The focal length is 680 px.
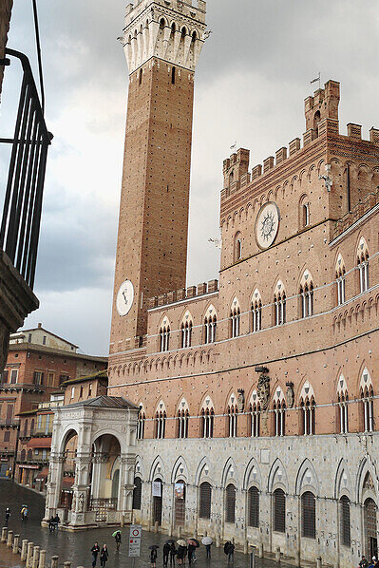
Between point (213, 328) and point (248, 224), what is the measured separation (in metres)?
5.55

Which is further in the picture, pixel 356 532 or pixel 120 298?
pixel 120 298

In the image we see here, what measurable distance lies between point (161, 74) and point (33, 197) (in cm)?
4080

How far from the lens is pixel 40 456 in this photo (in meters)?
51.8

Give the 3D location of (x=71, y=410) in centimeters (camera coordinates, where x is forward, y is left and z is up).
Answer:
(3799, 620, -667)

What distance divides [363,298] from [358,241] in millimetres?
2077

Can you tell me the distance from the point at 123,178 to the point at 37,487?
22.3 metres

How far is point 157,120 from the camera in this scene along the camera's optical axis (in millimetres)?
43432

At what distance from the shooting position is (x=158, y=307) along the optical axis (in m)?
38.7

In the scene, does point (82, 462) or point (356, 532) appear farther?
point (82, 462)

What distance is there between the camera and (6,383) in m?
60.8

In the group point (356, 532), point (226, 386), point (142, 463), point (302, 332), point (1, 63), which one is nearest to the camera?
point (1, 63)

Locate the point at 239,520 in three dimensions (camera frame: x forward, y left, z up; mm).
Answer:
(28490, -2092, -9442)

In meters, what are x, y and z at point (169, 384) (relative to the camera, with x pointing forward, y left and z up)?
(36.14, 0.97, -5.10)

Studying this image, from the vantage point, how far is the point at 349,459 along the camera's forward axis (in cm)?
2131

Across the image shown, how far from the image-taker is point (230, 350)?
103 ft

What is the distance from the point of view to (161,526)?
34216 mm

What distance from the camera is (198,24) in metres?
46.2

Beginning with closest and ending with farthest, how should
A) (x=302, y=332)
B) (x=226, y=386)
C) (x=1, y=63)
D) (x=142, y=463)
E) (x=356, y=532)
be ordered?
(x=1, y=63) < (x=356, y=532) < (x=302, y=332) < (x=226, y=386) < (x=142, y=463)

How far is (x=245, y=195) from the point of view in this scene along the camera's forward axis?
3210 cm

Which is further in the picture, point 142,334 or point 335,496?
point 142,334

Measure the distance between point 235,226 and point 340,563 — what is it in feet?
53.5

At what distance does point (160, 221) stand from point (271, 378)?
17206 mm
